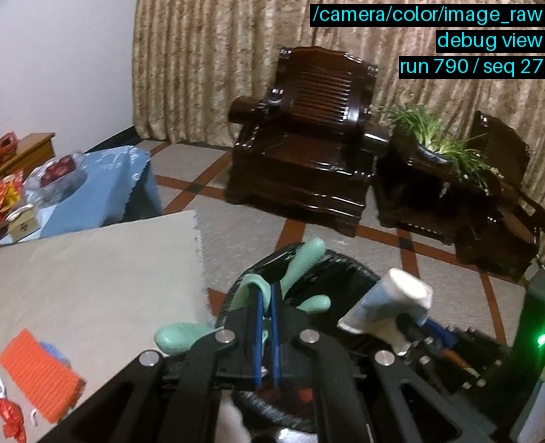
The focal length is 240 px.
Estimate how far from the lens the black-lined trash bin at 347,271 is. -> 0.46 meters
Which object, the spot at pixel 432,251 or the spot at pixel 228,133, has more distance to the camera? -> the spot at pixel 228,133
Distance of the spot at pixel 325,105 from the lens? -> 1.56 meters
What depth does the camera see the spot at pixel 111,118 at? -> 1.87 meters
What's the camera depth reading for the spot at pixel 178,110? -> 2.05 meters
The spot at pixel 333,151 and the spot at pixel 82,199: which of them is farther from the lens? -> the spot at pixel 333,151
